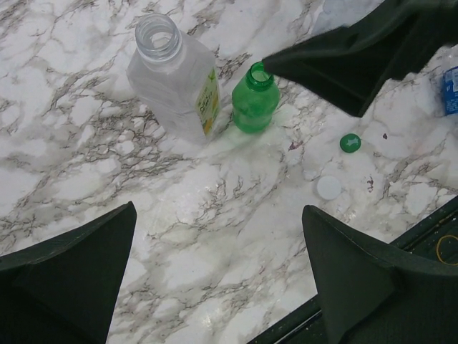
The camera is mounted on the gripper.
- Starting at the gripper's fingertips, how far do you go along each camera axis (x right, y down, z forward) to get to the bottle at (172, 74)? Answer in cm as x, y, z.
= (-4.8, -11.3, 11.4)
